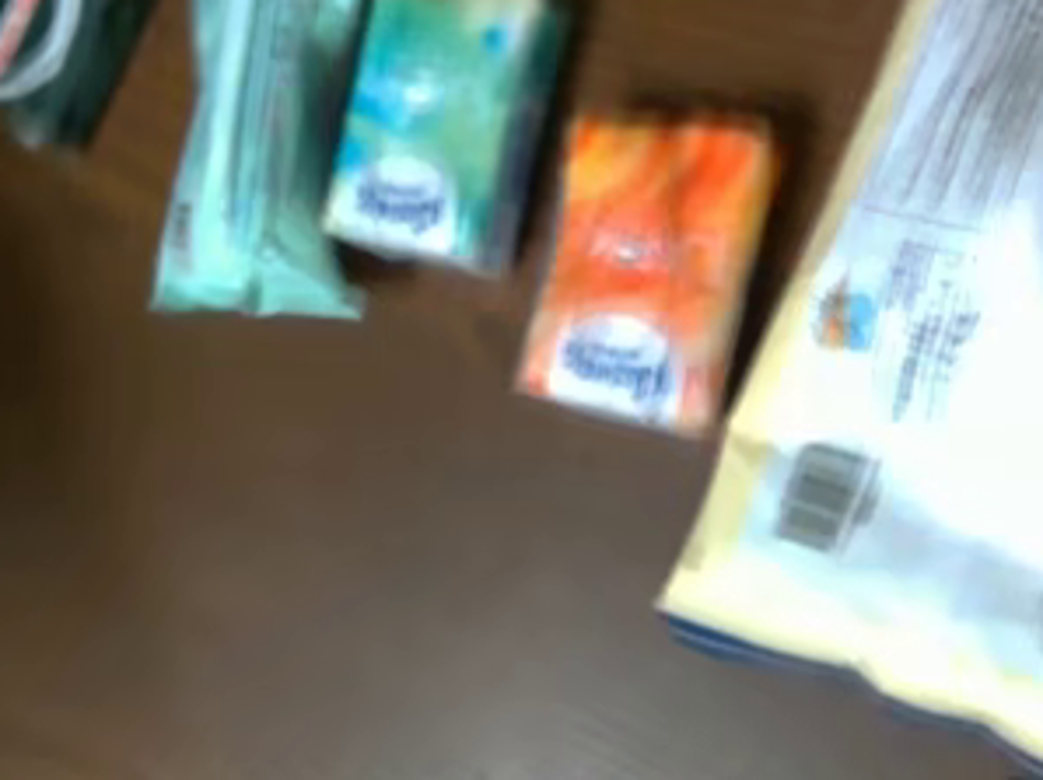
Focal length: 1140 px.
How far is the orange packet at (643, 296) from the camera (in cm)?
28.1
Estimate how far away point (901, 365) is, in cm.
24.9
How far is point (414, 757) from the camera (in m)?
0.35
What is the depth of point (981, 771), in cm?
27.8
